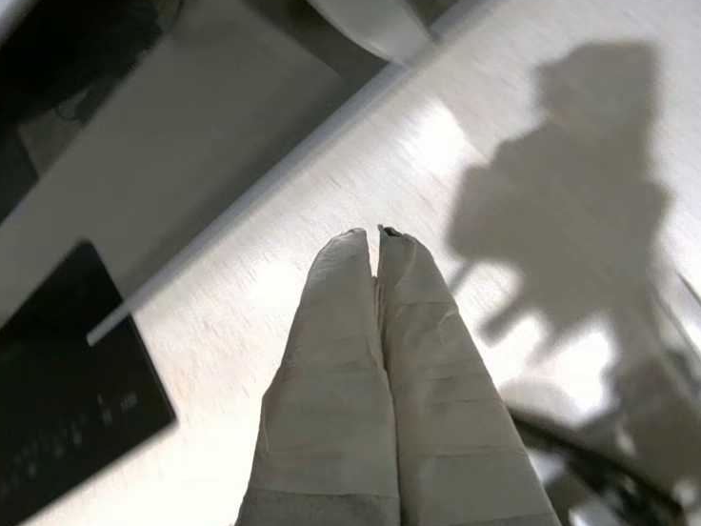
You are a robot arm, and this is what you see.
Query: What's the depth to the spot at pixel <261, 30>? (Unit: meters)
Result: 0.328 m
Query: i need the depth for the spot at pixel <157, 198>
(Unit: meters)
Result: 0.415 m
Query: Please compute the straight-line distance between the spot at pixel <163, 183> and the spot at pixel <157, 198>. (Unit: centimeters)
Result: 1.7 cm
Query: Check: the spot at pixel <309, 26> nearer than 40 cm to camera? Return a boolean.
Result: True
